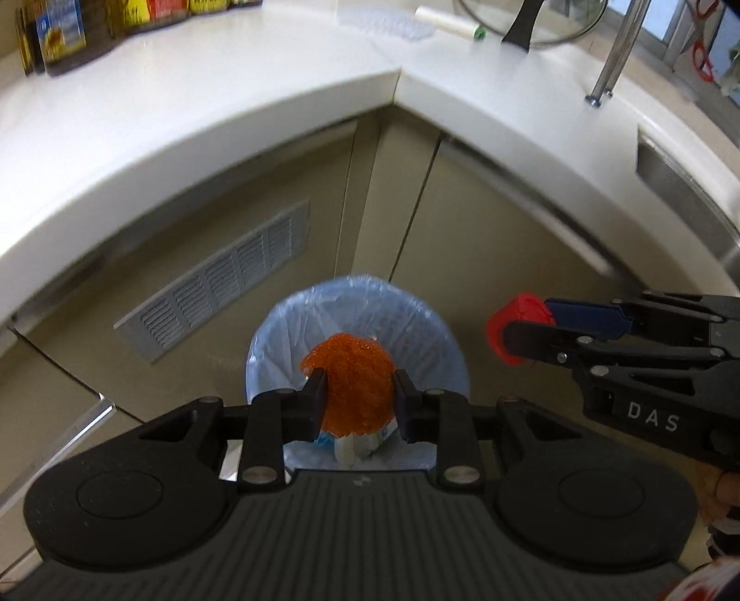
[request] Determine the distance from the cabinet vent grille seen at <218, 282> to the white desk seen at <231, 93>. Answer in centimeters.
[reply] 17.8 cm
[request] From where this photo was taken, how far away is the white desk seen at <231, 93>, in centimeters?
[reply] 20.0 cm
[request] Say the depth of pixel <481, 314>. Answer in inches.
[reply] 15.9 in
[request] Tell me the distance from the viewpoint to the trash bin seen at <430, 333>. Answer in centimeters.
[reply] 40.8 cm
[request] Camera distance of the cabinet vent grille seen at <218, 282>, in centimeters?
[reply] 31.1 cm
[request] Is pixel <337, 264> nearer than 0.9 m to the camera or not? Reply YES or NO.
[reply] YES
